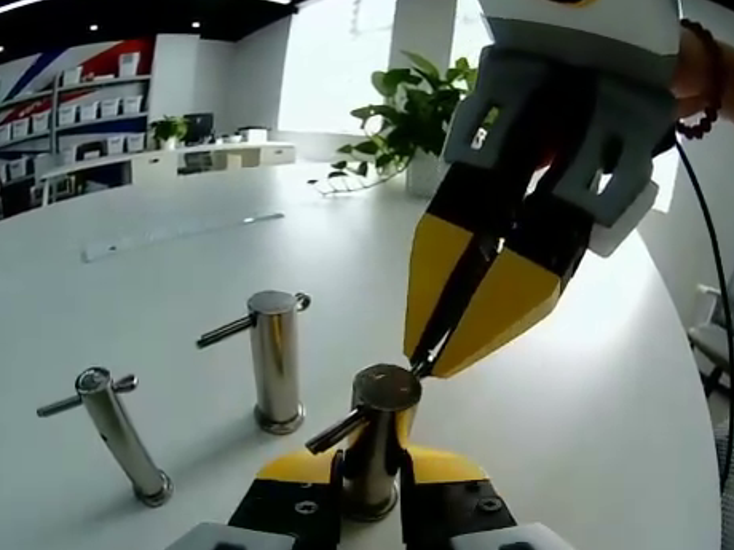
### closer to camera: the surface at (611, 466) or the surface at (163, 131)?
surface at (611, 466)

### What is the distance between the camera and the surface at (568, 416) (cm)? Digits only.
16.4

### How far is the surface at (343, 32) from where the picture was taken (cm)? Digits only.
299.4

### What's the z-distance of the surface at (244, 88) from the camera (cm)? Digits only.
428.6

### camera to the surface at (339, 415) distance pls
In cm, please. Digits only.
15.7

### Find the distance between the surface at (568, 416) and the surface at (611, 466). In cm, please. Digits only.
4.4

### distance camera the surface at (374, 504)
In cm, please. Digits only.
10.4

